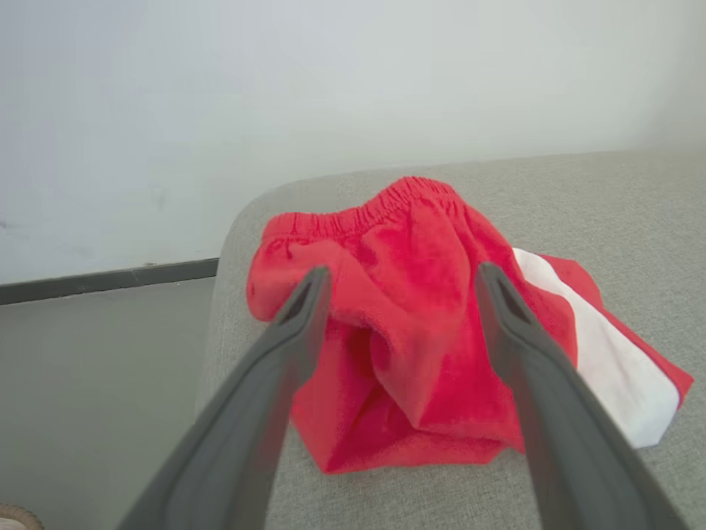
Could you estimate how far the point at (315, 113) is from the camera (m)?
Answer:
0.629m
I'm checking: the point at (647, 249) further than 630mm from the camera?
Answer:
No
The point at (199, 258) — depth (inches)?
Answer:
30.9in
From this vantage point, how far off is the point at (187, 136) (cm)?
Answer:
62.8cm
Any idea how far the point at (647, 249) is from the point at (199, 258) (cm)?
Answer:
75.5cm
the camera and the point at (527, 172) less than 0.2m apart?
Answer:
No
